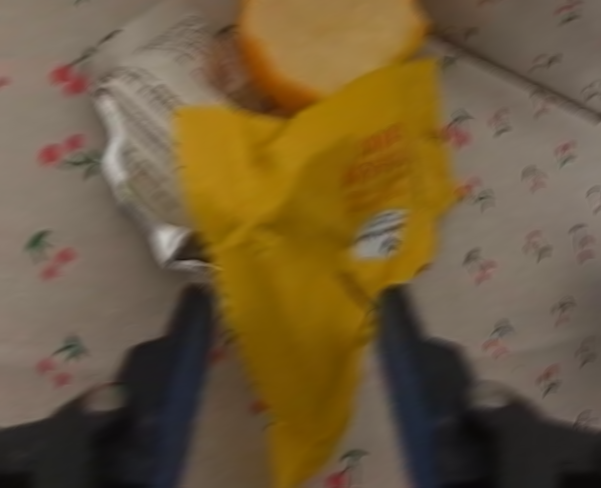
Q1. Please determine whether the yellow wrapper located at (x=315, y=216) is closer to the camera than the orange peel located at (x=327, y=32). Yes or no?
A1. yes

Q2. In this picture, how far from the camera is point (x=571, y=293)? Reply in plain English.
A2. From the lens, point (x=571, y=293) is about 215 millimetres away.

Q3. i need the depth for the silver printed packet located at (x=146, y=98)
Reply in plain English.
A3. Measured from the camera, the silver printed packet located at (x=146, y=98) is 134 millimetres away.

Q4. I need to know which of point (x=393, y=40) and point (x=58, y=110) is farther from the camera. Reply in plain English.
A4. Of point (x=393, y=40) and point (x=58, y=110), the camera is farther from point (x=393, y=40).

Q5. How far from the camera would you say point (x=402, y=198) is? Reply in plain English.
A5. From the lens, point (x=402, y=198) is about 152 millimetres away.

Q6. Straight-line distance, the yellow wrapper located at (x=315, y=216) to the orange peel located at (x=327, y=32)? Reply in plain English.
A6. The segment joining the yellow wrapper located at (x=315, y=216) and the orange peel located at (x=327, y=32) has a length of 70 millimetres.

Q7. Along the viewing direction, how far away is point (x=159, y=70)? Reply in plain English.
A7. Looking through the camera, point (x=159, y=70) is about 138 millimetres away.

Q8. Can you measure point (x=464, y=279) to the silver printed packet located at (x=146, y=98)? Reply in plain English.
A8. In the real scene, point (x=464, y=279) and the silver printed packet located at (x=146, y=98) are separated by 130 millimetres, point to point.

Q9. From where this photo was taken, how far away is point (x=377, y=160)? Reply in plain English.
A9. Relative to the camera, point (x=377, y=160) sits at a depth of 138 millimetres.

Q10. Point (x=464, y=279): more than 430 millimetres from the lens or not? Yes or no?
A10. no

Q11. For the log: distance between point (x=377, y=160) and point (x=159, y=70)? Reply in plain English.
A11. distance from point (x=377, y=160) to point (x=159, y=70) is roughly 67 millimetres

